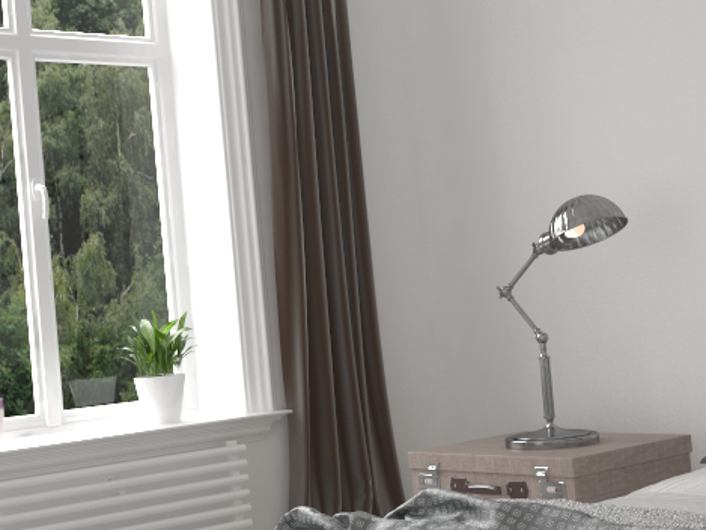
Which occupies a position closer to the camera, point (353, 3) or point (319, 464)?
point (319, 464)

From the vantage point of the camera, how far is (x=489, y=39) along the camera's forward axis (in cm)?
466

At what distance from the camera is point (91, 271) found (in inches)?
177

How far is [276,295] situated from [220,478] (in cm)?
67

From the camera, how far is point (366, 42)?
488 centimetres

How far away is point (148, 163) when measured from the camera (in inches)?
184

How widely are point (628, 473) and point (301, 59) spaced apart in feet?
5.87

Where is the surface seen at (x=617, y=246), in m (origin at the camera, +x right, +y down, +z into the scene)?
(0.84, -0.06, 4.27)

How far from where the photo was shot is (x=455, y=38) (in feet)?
15.7

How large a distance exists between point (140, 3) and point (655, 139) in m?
1.85

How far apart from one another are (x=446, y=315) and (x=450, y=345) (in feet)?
0.36

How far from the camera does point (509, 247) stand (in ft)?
15.2

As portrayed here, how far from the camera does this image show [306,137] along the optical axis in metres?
4.51

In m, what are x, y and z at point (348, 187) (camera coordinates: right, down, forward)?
(-0.02, -0.27, 4.61)

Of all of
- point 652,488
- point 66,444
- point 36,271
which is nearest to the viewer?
point 652,488

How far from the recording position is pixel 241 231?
177 inches

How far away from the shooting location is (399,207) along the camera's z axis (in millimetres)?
4922

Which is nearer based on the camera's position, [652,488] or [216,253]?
[652,488]

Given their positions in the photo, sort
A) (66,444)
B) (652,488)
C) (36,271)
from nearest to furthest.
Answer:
(652,488) → (66,444) → (36,271)

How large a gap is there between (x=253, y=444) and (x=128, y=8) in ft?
5.20

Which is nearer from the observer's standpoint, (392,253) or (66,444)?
(66,444)

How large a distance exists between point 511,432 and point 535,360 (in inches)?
11.2

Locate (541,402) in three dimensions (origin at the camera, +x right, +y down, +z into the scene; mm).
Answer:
(638, 468, 4553)
